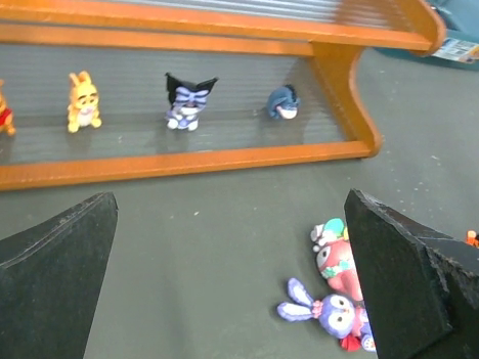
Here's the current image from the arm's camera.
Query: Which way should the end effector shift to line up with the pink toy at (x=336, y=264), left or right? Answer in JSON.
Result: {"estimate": "right"}
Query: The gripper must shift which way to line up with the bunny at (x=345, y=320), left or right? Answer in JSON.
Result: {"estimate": "right"}
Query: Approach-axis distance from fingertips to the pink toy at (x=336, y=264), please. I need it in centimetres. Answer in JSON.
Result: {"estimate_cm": 7.3}
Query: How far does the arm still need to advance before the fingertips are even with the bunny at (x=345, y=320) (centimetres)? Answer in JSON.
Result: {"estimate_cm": 2.7}
